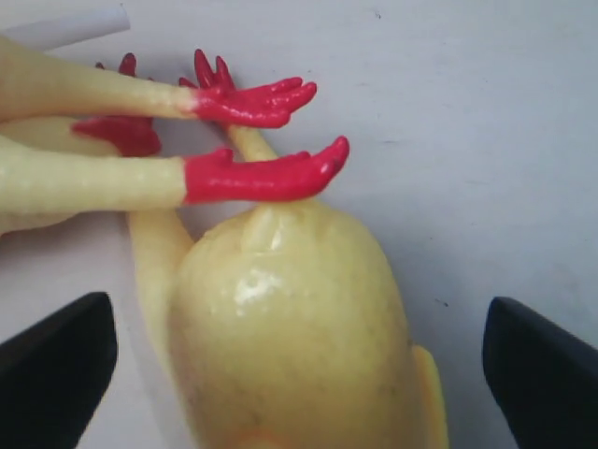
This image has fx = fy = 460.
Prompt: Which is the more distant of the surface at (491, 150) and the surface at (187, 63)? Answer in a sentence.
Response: In terms of distance to the camera, between the surface at (491, 150) and the surface at (187, 63) the larger belongs to the surface at (491, 150).

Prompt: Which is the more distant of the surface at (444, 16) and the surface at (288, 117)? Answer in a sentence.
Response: In terms of distance to the camera, between the surface at (444, 16) and the surface at (288, 117) the larger belongs to the surface at (444, 16).

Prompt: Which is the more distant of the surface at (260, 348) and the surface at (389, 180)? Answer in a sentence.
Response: In terms of distance to the camera, between the surface at (260, 348) and the surface at (389, 180) the larger belongs to the surface at (389, 180).

